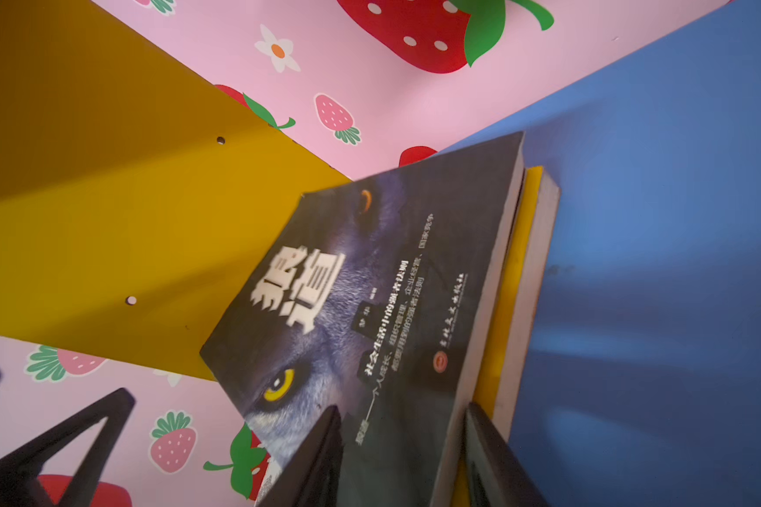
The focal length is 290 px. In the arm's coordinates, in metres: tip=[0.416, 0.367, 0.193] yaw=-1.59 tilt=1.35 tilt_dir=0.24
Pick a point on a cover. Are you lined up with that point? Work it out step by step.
Cover: pixel (347, 322)
Spot straight below the gripper: (399, 423)
Offset right in the image ≈ -0.025 m
Offset up in the image ≈ 0.043 m
Image right, in the arm's axes = (cos(yaw), sin(yaw)) = (cos(-1.59), sin(-1.59)) = (-0.019, -1.000)
Image up, in the arm's axes = (-sin(yaw), cos(yaw)) = (1.000, -0.019)
Move = offset right × image right + offset up × image up = -0.025 × (-0.019, -1.000) + 0.043 × (1.000, -0.019) = (0.043, 0.024) m
Target = tip + move = (0.416, 0.367) + (0.043, 0.024) = (0.459, 0.391) m
Distance to move = √(0.043² + 0.024²) = 0.049 m
Lined up (within 0.02 m)? 0.049 ≥ 0.02, so no
